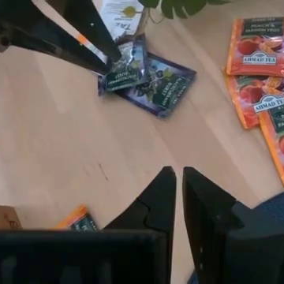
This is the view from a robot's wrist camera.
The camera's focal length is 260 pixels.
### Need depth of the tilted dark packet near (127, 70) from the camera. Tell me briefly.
I'd estimate 30.1 cm.

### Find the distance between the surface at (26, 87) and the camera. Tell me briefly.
The camera is 35.2 cm from the surface at (26, 87).

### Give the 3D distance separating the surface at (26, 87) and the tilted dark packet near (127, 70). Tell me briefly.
About 15.0 cm.

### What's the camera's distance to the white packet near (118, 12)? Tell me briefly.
Approximately 34.0 cm.

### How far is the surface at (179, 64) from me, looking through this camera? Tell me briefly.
Depth: 29.2 cm.

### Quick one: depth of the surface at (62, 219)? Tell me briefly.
Around 27.9 cm.

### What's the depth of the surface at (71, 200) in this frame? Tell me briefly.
Depth: 28.3 cm.

